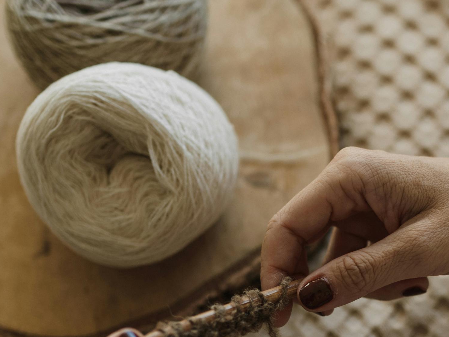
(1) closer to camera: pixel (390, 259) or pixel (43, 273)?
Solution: Pixel (390, 259)
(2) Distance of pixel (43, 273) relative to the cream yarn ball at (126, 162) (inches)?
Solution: 2.6 in
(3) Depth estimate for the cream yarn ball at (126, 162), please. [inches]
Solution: 14.4 in
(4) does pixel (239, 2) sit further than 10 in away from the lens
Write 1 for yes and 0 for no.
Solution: 1
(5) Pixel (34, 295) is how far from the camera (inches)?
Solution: 15.2 in
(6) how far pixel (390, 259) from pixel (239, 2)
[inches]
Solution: 6.8 in
